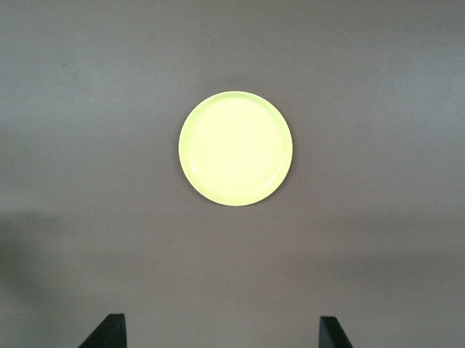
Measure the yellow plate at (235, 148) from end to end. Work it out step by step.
Actual size ≈ 18.5 cm
Endpoints: (235, 91), (235, 205)
Apparent size = 205 - 91 = 114 px
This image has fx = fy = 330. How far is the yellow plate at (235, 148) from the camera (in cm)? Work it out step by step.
Distance = focal length * actual size / apparent size = 330 * 18.5 / 114 = 53.6 cm
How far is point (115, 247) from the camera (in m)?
0.582
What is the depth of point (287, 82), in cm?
52.7
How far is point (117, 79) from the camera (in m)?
0.531
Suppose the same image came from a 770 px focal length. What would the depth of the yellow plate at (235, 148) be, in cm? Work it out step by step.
Distance = focal length * actual size / apparent size = 770 * 18.5 / 114 = 125.0 cm
